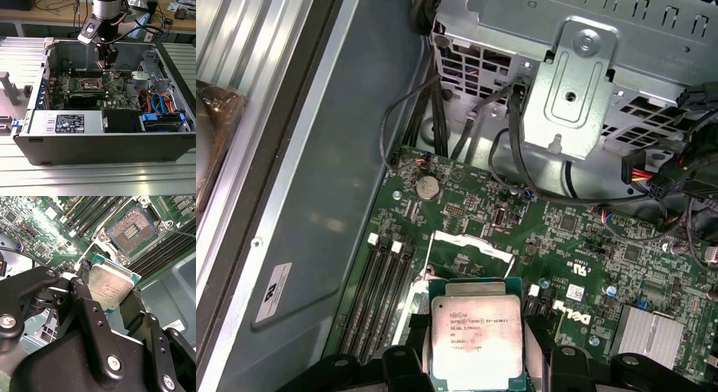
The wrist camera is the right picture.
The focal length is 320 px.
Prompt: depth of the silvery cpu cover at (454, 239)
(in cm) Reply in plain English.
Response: The silvery cpu cover at (454, 239) lies at roughly 27.6 cm from the camera.

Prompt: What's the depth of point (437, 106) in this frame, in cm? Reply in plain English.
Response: In camera coordinates, point (437, 106) has a depth of 29.3 cm.

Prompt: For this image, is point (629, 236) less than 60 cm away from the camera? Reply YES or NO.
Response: YES

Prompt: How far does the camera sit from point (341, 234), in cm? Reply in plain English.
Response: Point (341, 234) is at a depth of 23.5 cm.

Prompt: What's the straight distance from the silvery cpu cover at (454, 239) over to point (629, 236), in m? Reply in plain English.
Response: From the silvery cpu cover at (454, 239) to point (629, 236) it is 0.149 m.

